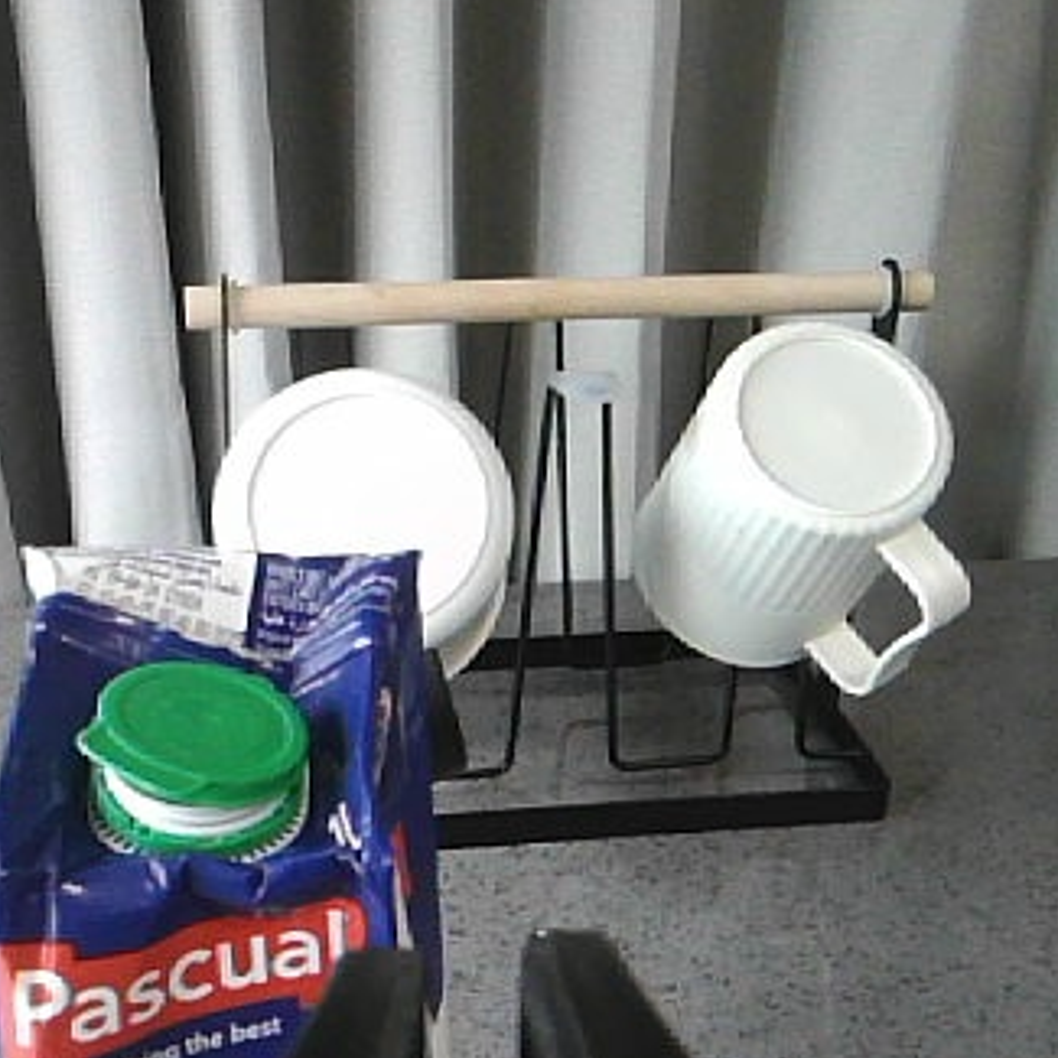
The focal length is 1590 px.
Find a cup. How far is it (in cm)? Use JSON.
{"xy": [812, 457], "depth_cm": 48.2}
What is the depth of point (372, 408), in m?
0.461
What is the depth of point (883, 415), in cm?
49.0
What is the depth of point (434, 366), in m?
0.670
